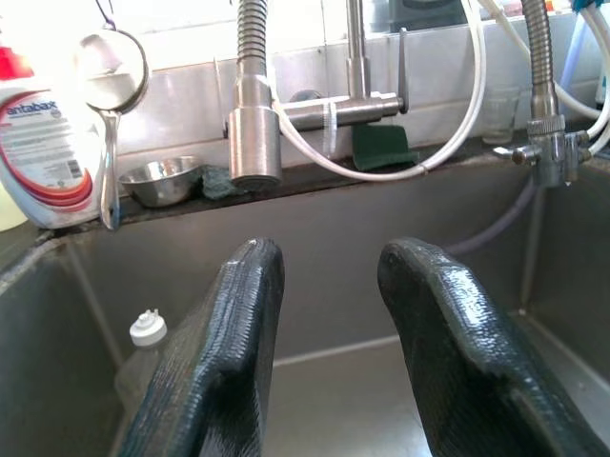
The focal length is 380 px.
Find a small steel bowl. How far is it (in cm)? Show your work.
Position in the image: (164, 183)
Edge pixels: (126, 189), (200, 176)
Apparent size = √((200 - 126)² + (189 - 176)²) = 75 px
True size ≈ 7.3 cm
Depth = focal length × true size / apparent size = 380 × 7.3 / 75 = 37.0 cm
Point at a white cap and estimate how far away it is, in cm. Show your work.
Position in the image: (149, 328)
Edge pixels: (139, 316), (156, 343)
Apparent size = √((156 - 139)² + (343 - 316)²) = 32 px
True size ≈ 2.7 cm
Depth = focal length × true size / apparent size = 380 × 2.7 / 32 = 32.1 cm
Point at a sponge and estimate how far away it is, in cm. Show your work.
Position in the image: (379, 147)
Edge pixels: (353, 148), (408, 145)
Apparent size = √((408 - 353)² + (148 - 145)²) = 55 px
True size ≈ 6.3 cm
Depth = focal length × true size / apparent size = 380 × 6.3 / 55 = 43.5 cm
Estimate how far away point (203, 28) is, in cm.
44.8
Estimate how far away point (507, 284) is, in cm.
48.8
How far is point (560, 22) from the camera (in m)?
0.41
